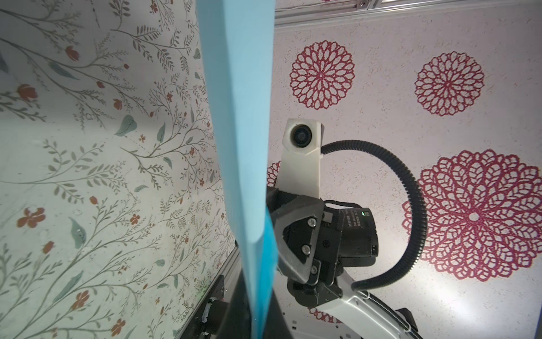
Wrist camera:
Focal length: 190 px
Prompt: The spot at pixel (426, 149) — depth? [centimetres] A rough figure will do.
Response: The depth is 60 centimetres.

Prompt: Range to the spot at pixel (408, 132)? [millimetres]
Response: The depth is 605 millimetres.

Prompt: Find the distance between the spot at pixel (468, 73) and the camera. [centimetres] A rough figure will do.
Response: The spot at pixel (468, 73) sits about 56 centimetres away.

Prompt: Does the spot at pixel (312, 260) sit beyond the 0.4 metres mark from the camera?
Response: No.

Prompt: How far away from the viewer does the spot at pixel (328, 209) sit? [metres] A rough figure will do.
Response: The spot at pixel (328, 209) sits about 0.19 metres away.

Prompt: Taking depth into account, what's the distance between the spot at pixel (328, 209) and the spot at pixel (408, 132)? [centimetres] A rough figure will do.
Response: Roughly 61 centimetres in a straight line.

